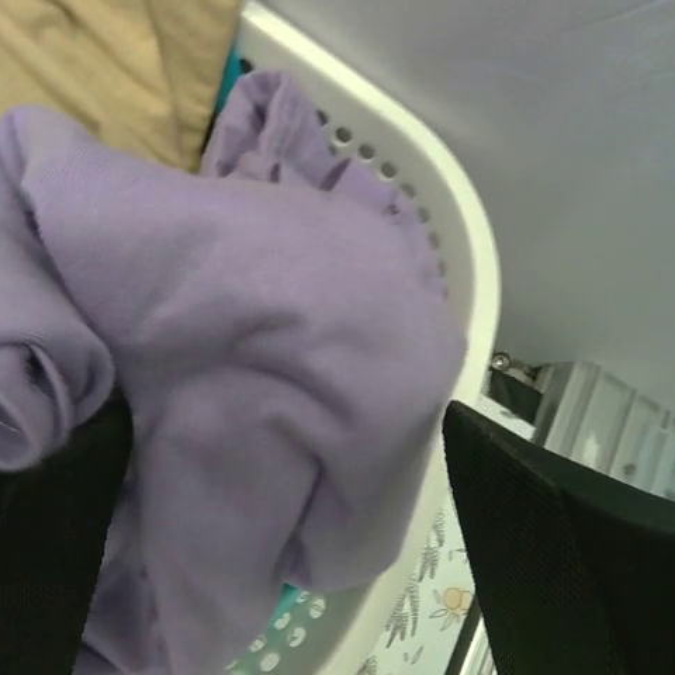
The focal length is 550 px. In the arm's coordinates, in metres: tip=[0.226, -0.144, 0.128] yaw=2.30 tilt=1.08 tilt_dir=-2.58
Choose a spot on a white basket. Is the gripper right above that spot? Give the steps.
White basket: at (328, 633)
Where the gripper would land: (285, 414)
Offset right in the image ≈ 0.025 m
Offset up in the image ≈ -0.068 m
Image right, in the arm's axes = (cos(yaw), sin(yaw)) = (cos(2.30), sin(2.30)) = (-0.666, 0.746)
Image up, in the arm's axes = (-sin(yaw), cos(yaw)) = (-0.746, -0.666)
Move = offset right × image right + offset up × image up = 0.025 × (-0.666, 0.746) + (-0.068) × (-0.746, -0.666) = (0.034, 0.064) m
Target = tip + move = (0.226, -0.144) + (0.034, 0.064) = (0.260, -0.080) m
Length of the move = √(0.034² + 0.064²) = 0.072 m
Lined up (within 0.02 m)? 0.072 ≥ 0.02, so no
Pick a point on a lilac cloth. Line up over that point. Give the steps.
Lilac cloth: at (156, 281)
Where the gripper would land: (285, 414)
Offset right in the image ≈ -0.037 m
Offset up in the image ≈ 0.026 m
Image right, in the arm's axes = (cos(yaw), sin(yaw)) = (cos(2.30), sin(2.30)) = (-0.666, 0.746)
Image up, in the arm's axes = (-sin(yaw), cos(yaw)) = (-0.746, -0.666)
Move = offset right × image right + offset up × image up = -0.037 × (-0.666, 0.746) + 0.026 × (-0.746, -0.666) = (0.005, -0.045) m
Target = tip + move = (0.226, -0.144) + (0.005, -0.045) = (0.231, -0.189) m
Length of the move = √(0.005² + (-0.045)²) = 0.045 m
Lined up already (within 0.02 m)? 0.045 ≥ 0.02, so no
